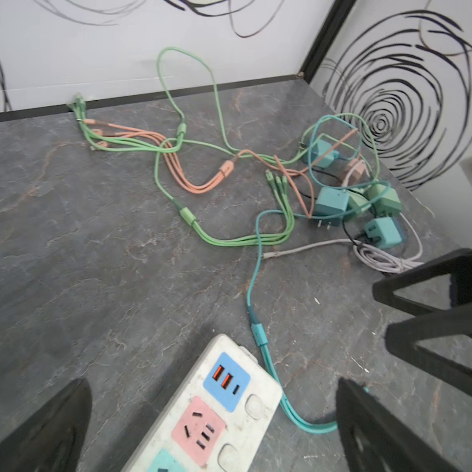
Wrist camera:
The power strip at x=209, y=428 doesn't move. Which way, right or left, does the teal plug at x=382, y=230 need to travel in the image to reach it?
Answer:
Left
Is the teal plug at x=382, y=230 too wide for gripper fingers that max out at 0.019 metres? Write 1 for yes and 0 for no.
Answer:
1
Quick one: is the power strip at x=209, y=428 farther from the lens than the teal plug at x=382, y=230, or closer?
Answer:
Closer
